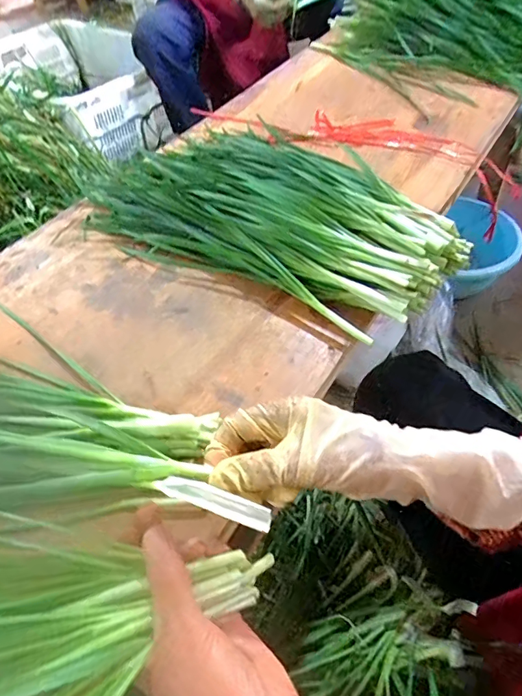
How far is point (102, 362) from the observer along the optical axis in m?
0.446

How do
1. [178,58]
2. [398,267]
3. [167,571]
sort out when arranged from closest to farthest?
[167,571]
[398,267]
[178,58]

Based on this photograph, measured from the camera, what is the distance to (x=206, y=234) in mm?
521

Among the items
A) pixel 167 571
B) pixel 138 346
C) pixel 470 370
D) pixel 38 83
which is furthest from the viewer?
pixel 38 83

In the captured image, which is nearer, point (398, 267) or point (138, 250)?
point (398, 267)

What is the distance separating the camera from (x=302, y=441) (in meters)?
0.248

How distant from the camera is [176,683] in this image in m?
0.210

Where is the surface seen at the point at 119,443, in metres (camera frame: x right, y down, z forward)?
(-0.113, 0.077, 0.360)

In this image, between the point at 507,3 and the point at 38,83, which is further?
the point at 38,83

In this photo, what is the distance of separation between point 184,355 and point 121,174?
13.04 inches

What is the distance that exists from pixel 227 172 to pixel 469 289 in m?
0.712

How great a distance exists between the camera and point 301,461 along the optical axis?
0.800ft

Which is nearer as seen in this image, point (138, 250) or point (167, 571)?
point (167, 571)

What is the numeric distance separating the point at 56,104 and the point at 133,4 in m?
1.160

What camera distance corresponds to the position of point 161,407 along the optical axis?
0.409 metres

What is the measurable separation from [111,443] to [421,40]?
2.977 ft

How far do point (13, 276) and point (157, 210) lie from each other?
192mm

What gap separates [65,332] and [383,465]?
14.41 inches

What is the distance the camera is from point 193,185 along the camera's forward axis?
0.557m

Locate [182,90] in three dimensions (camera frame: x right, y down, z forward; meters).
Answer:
(-0.224, -0.731, 1.280)

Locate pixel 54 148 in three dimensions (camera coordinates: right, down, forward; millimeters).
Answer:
(-448, -434, 979)

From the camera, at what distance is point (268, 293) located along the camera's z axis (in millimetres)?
481

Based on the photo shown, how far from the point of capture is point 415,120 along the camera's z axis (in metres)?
0.733
